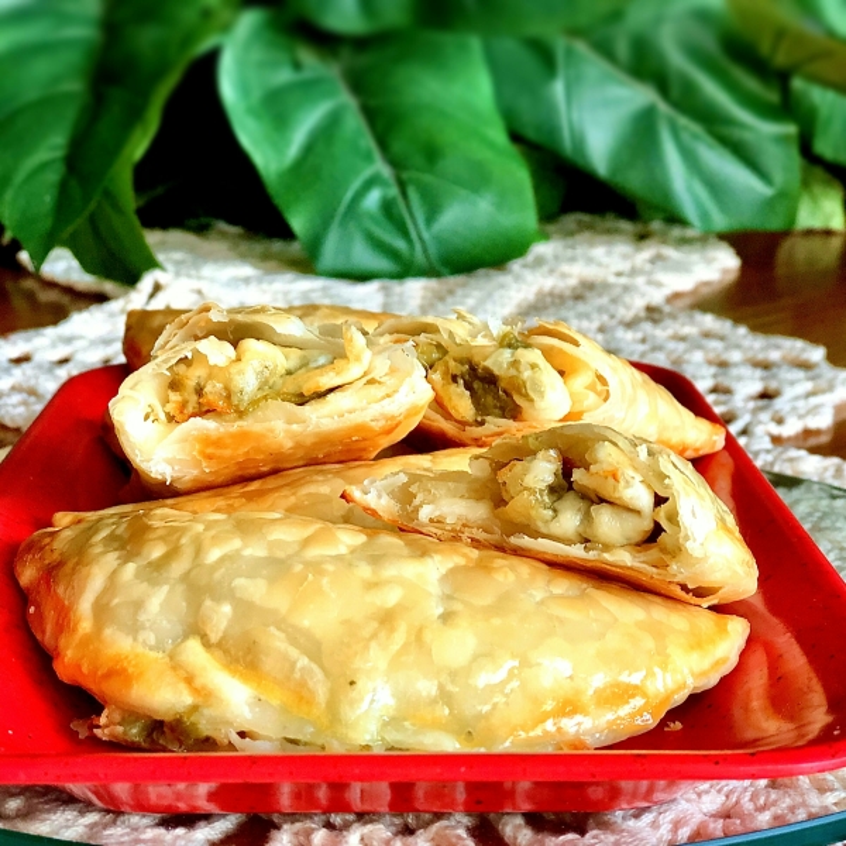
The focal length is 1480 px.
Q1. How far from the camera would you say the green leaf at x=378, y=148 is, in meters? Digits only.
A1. 0.500

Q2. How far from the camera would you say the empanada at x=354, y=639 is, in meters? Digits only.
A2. 0.242

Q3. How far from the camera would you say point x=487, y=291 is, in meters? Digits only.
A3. 0.484

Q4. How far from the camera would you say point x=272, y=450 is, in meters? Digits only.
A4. 0.290

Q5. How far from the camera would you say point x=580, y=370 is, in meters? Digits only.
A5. 0.313

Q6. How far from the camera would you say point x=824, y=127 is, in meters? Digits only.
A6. 0.621

